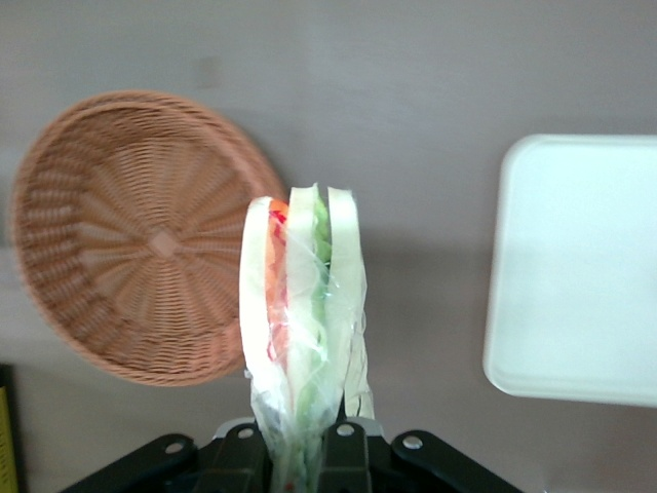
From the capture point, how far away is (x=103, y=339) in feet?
1.420

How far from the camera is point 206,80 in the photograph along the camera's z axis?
40.2 cm

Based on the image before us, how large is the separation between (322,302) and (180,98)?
30.1cm

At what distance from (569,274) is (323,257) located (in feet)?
1.138

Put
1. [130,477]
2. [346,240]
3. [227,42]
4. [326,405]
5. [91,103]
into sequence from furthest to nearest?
[227,42], [91,103], [346,240], [326,405], [130,477]

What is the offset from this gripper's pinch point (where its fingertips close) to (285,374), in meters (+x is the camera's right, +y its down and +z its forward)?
(-0.002, -0.015, -0.042)

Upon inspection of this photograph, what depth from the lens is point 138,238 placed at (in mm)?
432

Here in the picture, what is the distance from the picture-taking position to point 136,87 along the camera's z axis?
412 millimetres

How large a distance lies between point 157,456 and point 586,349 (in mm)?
436

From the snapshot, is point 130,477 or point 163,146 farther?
point 163,146

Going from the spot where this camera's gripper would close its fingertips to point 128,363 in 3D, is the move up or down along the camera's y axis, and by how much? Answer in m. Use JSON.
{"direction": "down", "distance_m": 0.065}

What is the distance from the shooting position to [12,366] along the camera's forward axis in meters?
0.500

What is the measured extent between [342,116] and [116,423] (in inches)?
18.26

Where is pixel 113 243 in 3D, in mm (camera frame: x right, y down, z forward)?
(-241, -9, 437)

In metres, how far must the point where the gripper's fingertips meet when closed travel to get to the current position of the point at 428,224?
0.278

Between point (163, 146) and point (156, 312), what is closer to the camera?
point (163, 146)

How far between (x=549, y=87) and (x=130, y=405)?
22.91 inches

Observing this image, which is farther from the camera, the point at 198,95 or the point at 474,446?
the point at 474,446

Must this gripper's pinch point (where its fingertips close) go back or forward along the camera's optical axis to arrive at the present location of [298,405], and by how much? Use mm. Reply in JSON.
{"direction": "back", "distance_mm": 46}

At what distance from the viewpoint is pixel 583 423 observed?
1.401 feet

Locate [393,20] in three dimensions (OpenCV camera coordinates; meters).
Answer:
(0.058, -0.218, 0.372)

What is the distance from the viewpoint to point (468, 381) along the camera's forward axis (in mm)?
433

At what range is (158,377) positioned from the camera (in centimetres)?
41.2

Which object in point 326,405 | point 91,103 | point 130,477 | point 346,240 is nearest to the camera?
point 130,477

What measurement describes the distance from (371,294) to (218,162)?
209mm

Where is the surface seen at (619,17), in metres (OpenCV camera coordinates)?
(0.254, -0.207, 0.351)

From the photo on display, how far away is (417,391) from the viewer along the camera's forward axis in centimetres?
44.3
